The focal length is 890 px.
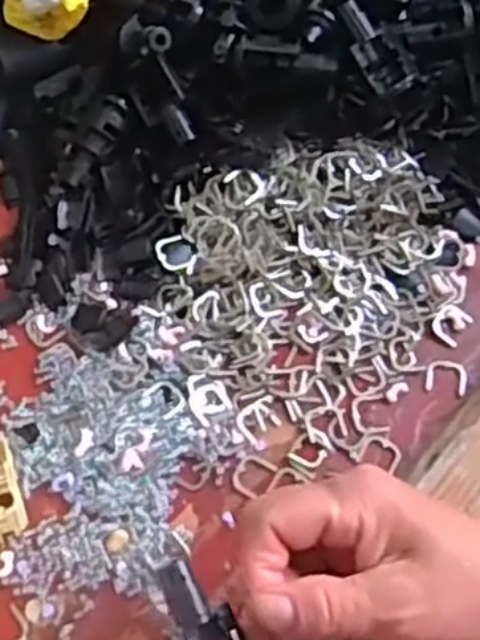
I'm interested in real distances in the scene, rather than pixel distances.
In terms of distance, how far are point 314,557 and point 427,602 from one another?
0.058m

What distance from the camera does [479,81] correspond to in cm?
46.7

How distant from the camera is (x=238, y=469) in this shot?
0.441 metres

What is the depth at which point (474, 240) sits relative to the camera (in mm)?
476

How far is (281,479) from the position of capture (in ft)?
1.435

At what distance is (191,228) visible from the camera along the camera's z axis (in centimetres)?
46.3

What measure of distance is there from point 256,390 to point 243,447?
2.9 centimetres

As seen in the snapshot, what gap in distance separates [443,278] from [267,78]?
0.462 feet

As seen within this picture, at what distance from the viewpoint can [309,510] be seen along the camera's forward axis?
33.3 centimetres

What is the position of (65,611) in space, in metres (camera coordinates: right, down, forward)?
(-0.080, 0.131, 0.422)

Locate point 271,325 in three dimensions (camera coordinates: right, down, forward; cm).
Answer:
(1.6, 0.2, 46.2)

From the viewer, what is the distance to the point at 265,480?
1.440ft

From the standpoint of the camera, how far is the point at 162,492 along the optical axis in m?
0.437

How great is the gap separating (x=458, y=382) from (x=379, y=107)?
0.146 meters

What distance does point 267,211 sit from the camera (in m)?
0.465

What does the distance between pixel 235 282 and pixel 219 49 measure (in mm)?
123

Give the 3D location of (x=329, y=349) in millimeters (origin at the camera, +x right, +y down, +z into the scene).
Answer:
(45, 14, 458)
